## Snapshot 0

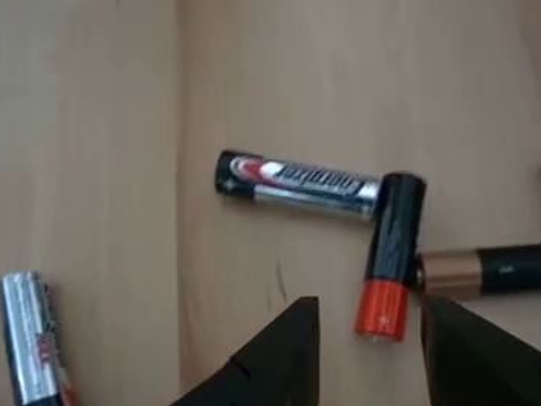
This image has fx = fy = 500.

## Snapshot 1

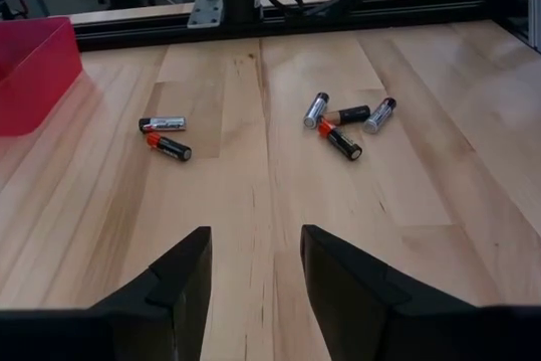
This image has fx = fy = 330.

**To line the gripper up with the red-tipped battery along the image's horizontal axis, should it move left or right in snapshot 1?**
left

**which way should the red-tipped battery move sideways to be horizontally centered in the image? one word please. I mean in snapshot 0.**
left

